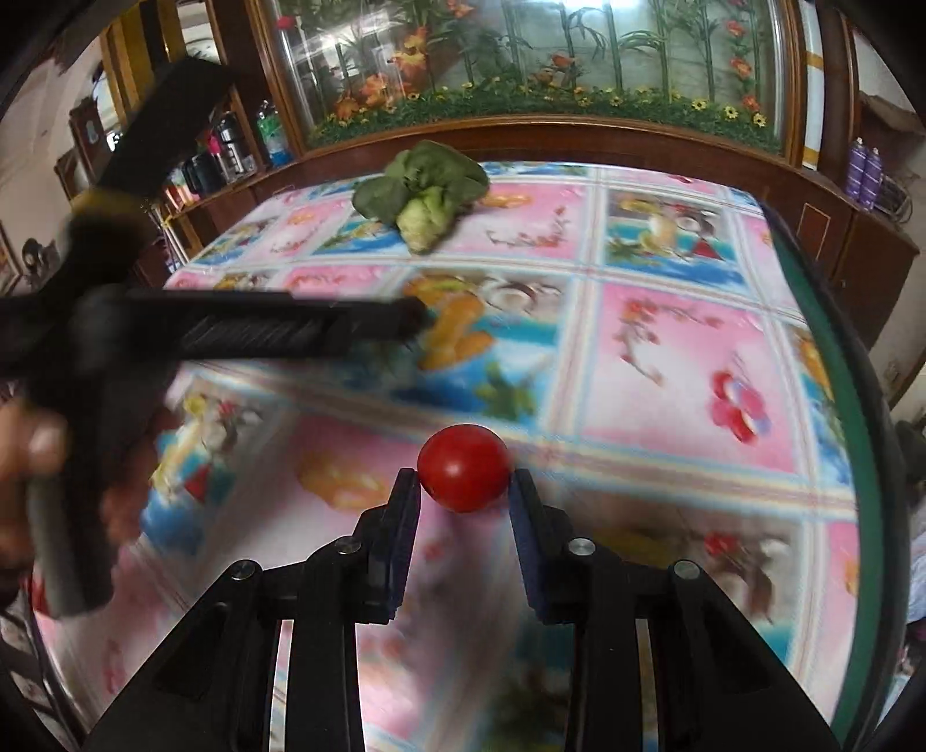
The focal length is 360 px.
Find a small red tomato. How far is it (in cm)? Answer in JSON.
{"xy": [463, 468], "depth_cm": 11.7}
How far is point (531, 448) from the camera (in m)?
0.155
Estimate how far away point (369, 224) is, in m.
0.356
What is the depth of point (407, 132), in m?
0.949
